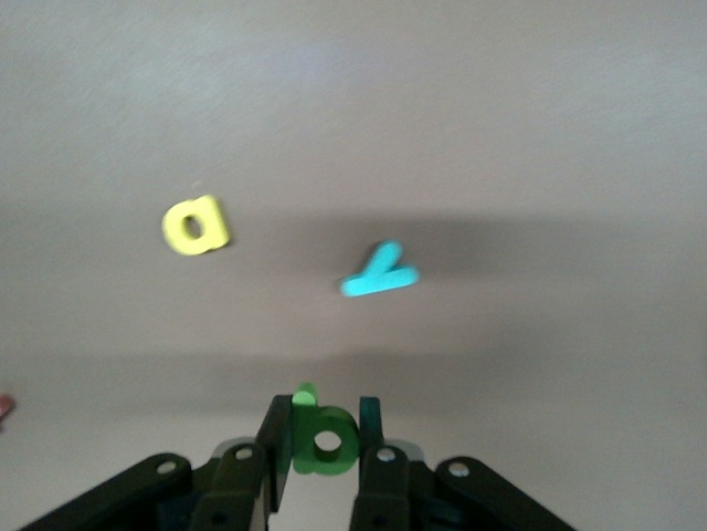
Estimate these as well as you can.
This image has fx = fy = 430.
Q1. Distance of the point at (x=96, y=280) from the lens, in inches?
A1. The point at (x=96, y=280) sits about 8.1 inches away.

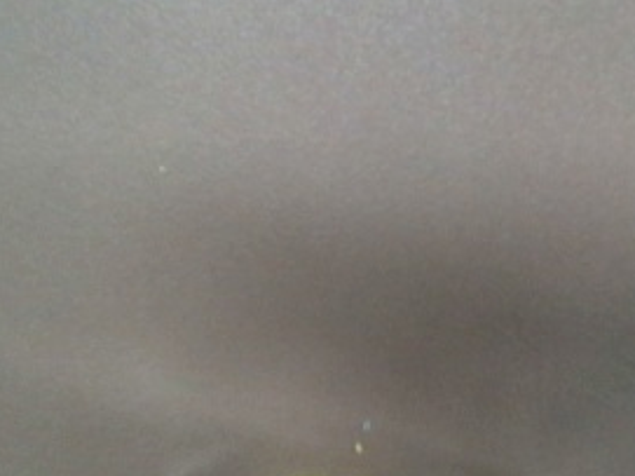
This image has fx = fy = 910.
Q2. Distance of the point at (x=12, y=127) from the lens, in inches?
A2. The point at (x=12, y=127) sits about 6.0 inches away.

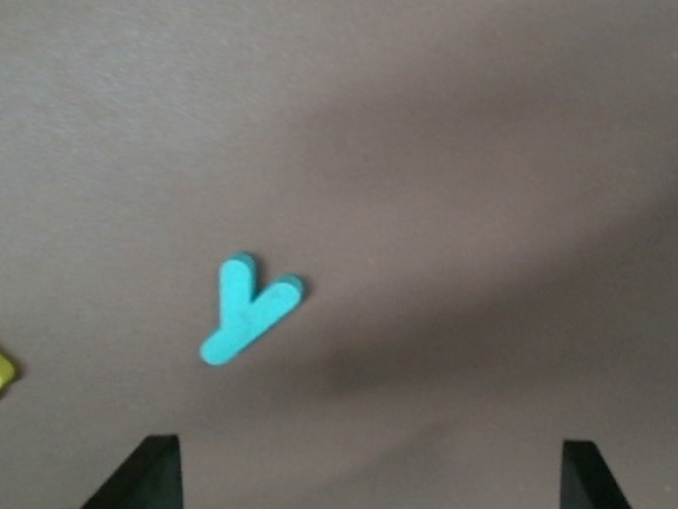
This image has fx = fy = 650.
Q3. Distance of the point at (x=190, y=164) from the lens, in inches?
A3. The point at (x=190, y=164) sits about 7.5 inches away.

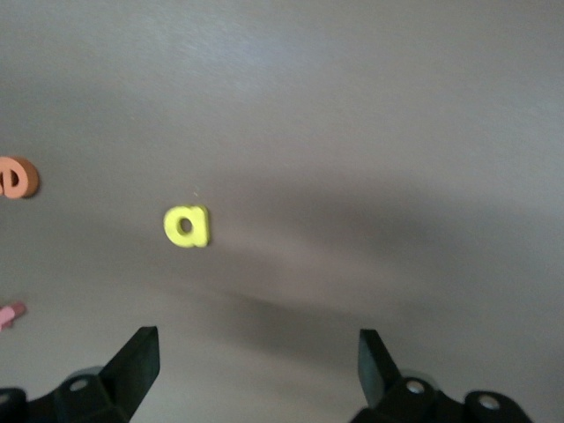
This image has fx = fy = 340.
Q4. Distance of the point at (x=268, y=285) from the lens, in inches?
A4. The point at (x=268, y=285) sits about 8.5 inches away.

